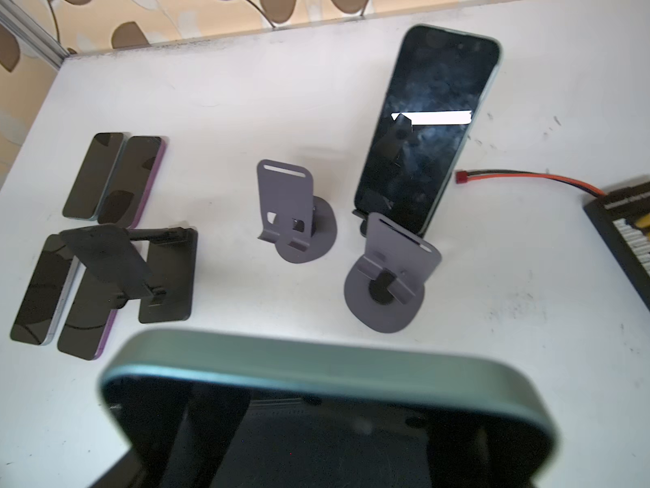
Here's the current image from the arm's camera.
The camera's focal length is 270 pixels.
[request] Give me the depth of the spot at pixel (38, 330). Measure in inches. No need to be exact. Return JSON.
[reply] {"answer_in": 14}
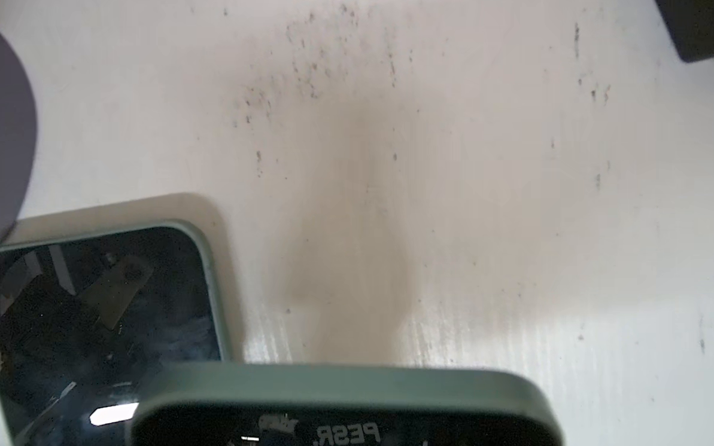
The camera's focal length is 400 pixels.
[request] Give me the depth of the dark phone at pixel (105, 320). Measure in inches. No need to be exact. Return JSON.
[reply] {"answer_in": 5}
